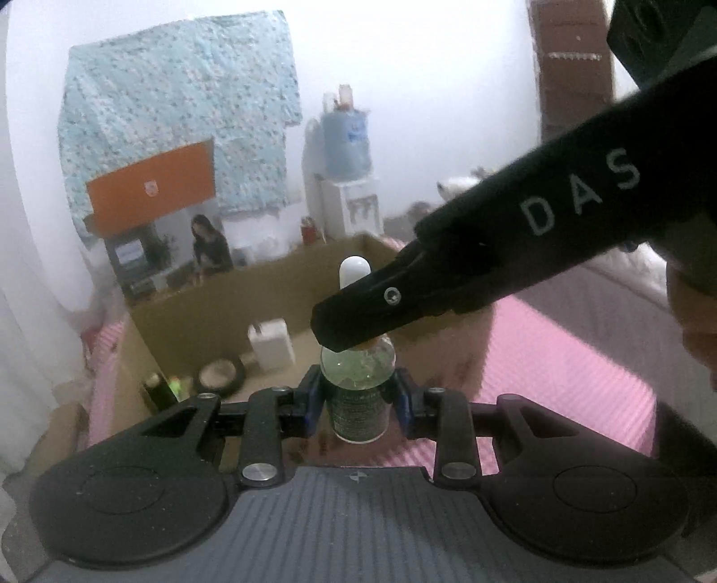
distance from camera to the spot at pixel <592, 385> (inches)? Its depth is about 11.5in.
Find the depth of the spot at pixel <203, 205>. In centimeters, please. Maybe 103.5cm.
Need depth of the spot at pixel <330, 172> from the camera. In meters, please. The depth is 1.755m.
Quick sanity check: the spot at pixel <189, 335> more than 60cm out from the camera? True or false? False
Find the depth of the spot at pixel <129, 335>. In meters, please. Roughly 0.286m.
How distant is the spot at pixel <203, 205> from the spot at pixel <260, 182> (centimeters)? They're about 72.3cm apart.
